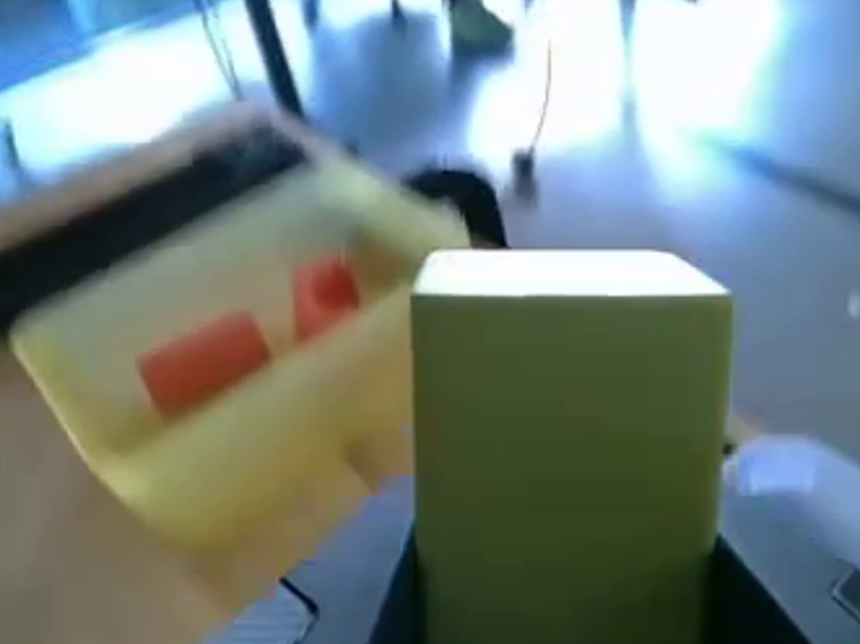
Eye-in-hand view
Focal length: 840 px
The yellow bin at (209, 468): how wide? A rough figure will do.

19cm

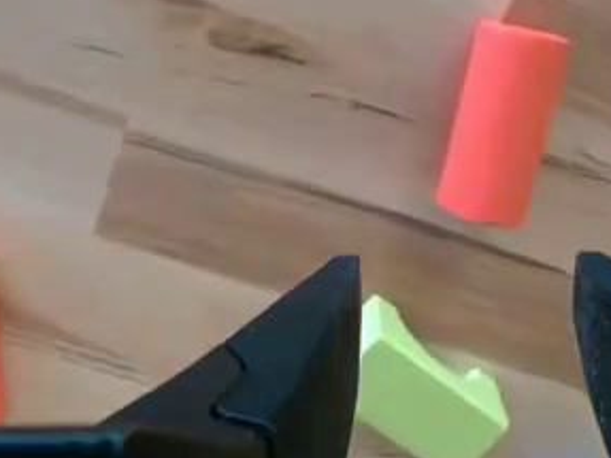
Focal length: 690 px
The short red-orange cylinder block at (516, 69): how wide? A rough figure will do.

3cm

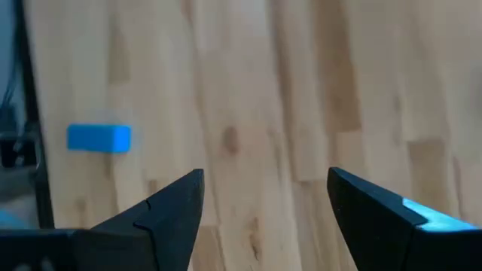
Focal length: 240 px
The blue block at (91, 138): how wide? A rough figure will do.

3cm

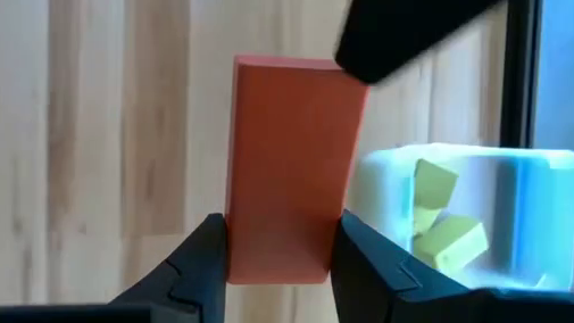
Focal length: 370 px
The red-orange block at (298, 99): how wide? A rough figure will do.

3cm

